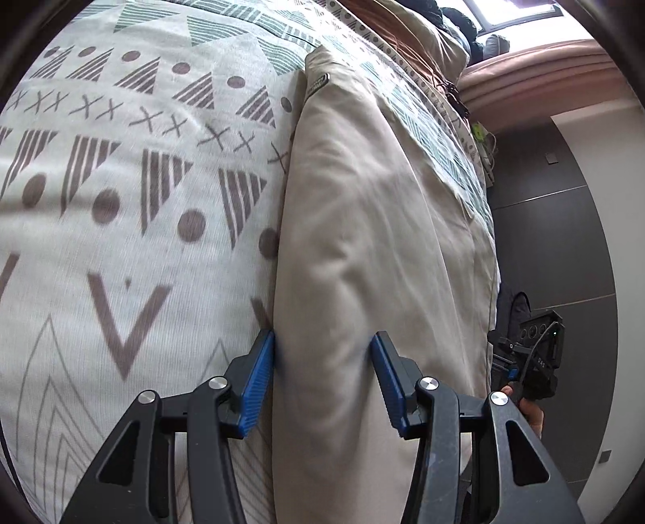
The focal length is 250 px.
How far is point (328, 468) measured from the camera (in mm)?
89

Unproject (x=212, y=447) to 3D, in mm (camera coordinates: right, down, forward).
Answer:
(-28, 46, 49)

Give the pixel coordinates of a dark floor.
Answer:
(556, 250)

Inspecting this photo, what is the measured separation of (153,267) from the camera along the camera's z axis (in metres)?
0.09

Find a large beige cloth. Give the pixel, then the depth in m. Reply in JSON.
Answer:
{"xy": [363, 210], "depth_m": 0.127}

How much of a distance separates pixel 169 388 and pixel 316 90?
20.1cm

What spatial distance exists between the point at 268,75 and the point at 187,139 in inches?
3.76

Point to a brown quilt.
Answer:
[403,44]

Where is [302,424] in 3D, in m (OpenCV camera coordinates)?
(-0.007, 0.066, 0.095)

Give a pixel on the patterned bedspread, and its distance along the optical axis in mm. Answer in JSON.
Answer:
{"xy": [121, 202], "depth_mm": 77}

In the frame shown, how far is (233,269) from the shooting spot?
0.364 ft

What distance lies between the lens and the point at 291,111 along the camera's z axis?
0.501 feet

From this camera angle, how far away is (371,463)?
0.338 feet

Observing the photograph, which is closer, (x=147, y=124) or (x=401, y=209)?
(x=147, y=124)

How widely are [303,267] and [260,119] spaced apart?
100 millimetres

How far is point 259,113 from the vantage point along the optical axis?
131 millimetres

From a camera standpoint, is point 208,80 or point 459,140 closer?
point 208,80

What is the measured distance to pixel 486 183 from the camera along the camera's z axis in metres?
1.30

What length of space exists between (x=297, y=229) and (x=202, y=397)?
85 mm

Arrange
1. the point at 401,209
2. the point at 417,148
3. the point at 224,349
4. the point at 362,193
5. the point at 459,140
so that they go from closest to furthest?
the point at 224,349 → the point at 362,193 → the point at 401,209 → the point at 417,148 → the point at 459,140

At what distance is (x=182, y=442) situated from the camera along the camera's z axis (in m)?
0.08
